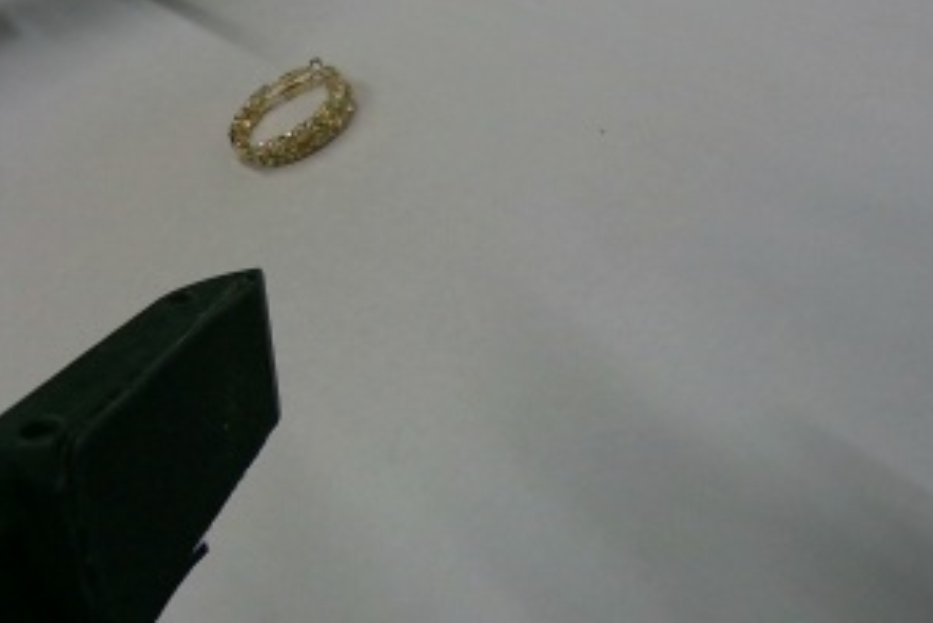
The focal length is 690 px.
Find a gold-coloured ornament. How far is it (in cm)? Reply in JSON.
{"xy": [270, 153], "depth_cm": 22.2}
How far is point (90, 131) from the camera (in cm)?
27.0
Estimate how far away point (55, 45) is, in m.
0.338
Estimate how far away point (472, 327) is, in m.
0.162
